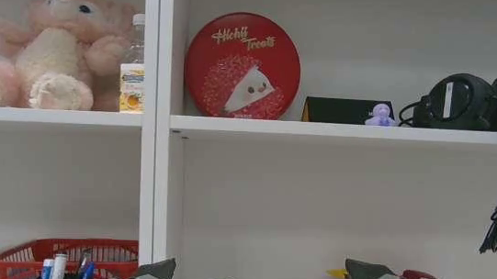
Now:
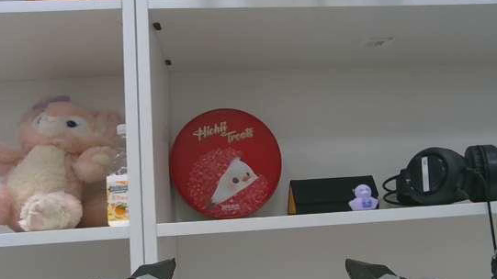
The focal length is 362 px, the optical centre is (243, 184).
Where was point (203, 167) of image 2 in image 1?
[219, 72]
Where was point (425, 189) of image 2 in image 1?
[445, 115]
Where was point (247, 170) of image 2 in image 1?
[264, 80]
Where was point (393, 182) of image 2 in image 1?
[411, 109]
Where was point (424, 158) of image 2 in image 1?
[450, 83]
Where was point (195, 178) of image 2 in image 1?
[210, 83]
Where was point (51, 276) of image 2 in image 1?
[57, 170]
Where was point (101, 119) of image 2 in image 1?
[115, 10]
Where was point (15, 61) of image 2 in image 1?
out of view
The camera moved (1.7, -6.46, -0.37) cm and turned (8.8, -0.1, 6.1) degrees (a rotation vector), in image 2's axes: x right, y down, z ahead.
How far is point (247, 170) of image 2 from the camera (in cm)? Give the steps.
Match in image 1: (264, 80)
Lens distortion: small
With the camera's turn undone = (264, 80) rotated by (-8.8, 0.1, -6.1) degrees = (256, 136)
Shift in y = 136 - 170 = -34 px
Pixels from centre = 136 - 184 = -48 px
Depth = (focal length · move down - pixels from centre · move ahead) / shift = (362 · (-6.46) - (-48) · (-0.37)) / (-34) = (-2338.52 - 17.76) / (-34) = -2356.28 / (-34) = 69.3 cm
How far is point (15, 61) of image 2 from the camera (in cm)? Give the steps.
Match in image 1: out of view, so can't triangulate
Estimated depth ≈ 67.5 cm
